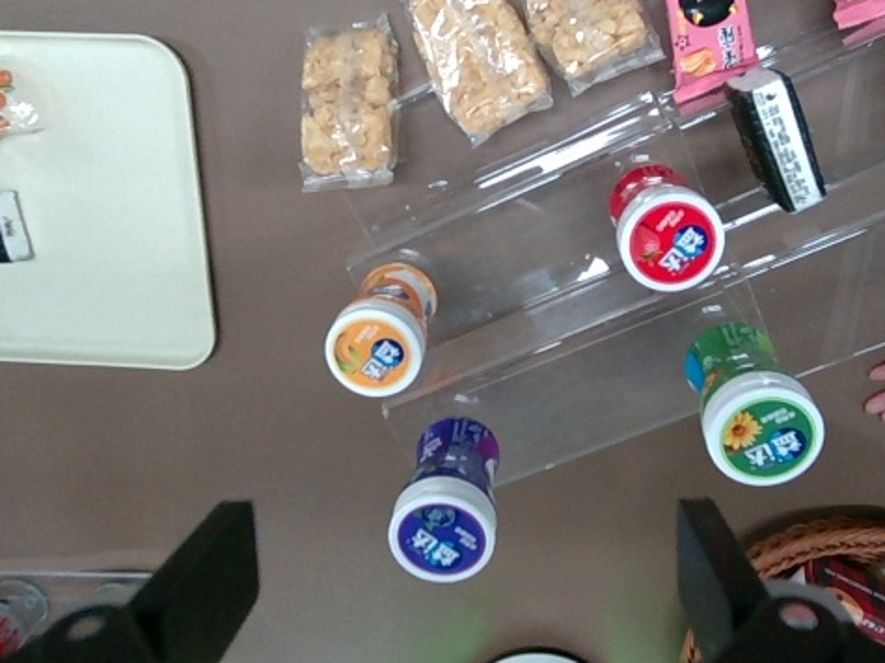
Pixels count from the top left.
2.9cm wide hole, the purple gum bottle pass or not
Reply YES or NO.
NO

Say the depth of the purple gum bottle. [centimeters]
35.7

How long is the purple gum bottle in reality (centimeters)?
9.1

